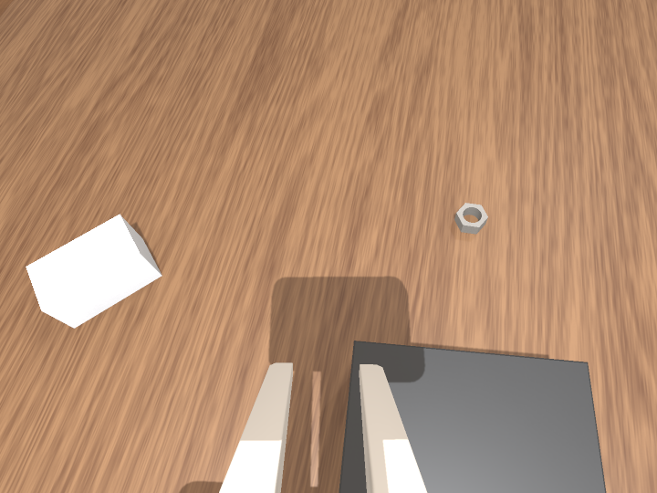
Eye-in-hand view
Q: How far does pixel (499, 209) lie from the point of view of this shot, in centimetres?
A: 28.1
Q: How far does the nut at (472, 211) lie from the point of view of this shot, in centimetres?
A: 27.8
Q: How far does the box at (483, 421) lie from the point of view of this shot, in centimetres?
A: 18.1
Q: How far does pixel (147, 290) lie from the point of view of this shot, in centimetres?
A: 27.8
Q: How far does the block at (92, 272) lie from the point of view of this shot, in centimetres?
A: 25.3
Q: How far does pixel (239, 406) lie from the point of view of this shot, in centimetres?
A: 24.0
